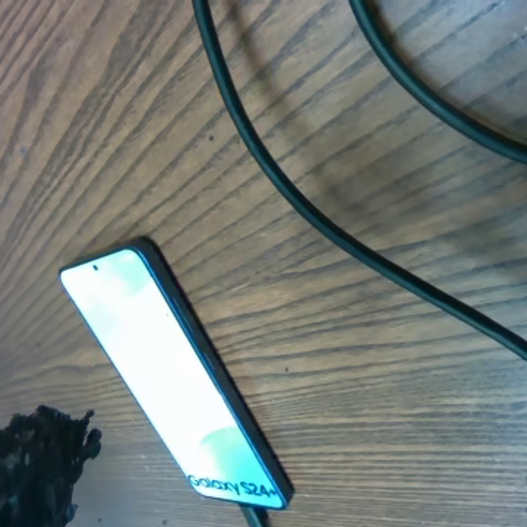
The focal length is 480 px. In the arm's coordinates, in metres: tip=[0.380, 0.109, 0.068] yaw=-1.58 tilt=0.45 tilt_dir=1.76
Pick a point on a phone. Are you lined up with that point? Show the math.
Phone: pixel (119, 283)
Going straight down, the gripper lands at: (407, 279)
Gap right in the image ≈ -0.138 m
Gap up in the image ≈ -0.041 m
Image right, in the arm's axes = (cos(yaw), sin(yaw)) = (cos(-1.58), sin(-1.58)) = (-0.009, -1.000)
Image up, in the arm's axes = (-sin(yaw), cos(yaw)) = (1.000, -0.009)
Move = gap right · image right + gap up · image up = -0.138 · (-0.009, -1.000) + (-0.041) · (1.000, -0.009) = (-0.040, 0.138) m
Target = tip + move = (0.380, 0.109) + (-0.040, 0.138) = (0.340, 0.247) m
Distance to move = √((-0.040)² + 0.138²) = 0.144 m
Lined up (within 0.02 m)? 0.144 ≥ 0.02, so no
